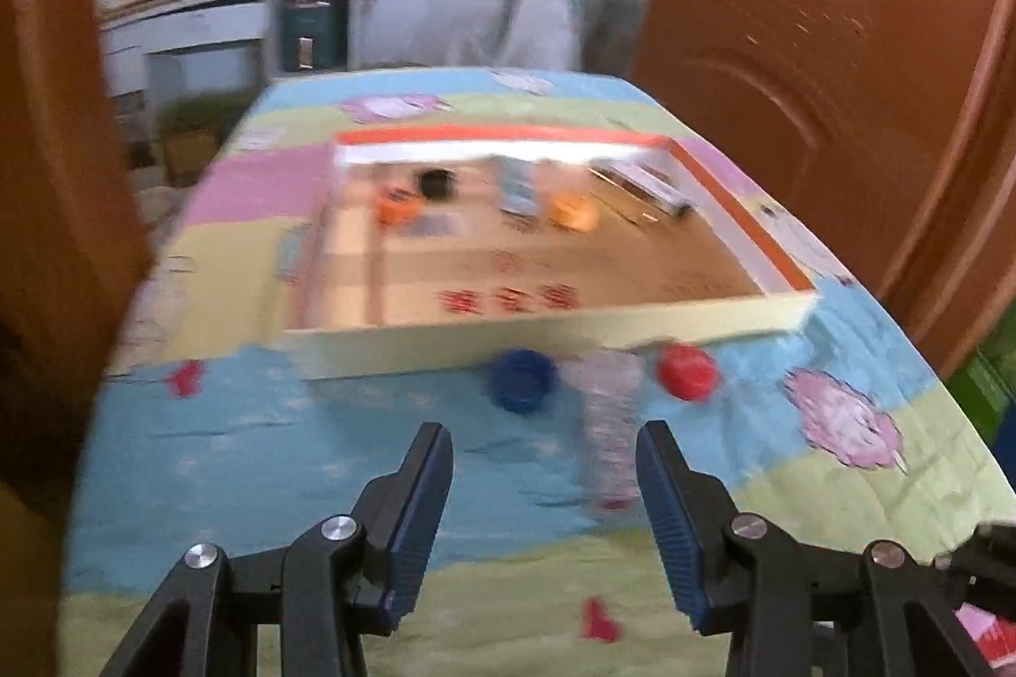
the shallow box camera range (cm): 36
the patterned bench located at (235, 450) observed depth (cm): 17
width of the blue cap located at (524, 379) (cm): 3
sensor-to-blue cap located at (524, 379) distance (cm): 22
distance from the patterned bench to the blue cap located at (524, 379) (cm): 14
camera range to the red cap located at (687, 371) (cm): 24
